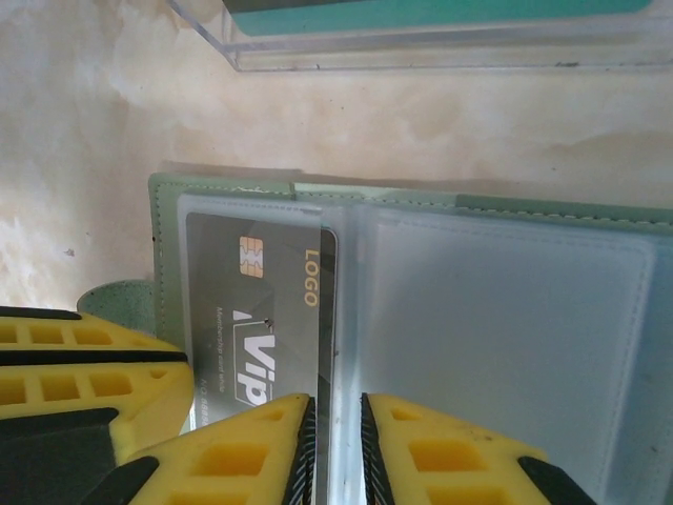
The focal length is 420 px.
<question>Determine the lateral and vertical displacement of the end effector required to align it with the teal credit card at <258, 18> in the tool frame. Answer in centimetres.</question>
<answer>1.9 cm to the left, 8.1 cm up</answer>
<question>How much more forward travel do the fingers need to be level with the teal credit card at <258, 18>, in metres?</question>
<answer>approximately 0.043 m</answer>
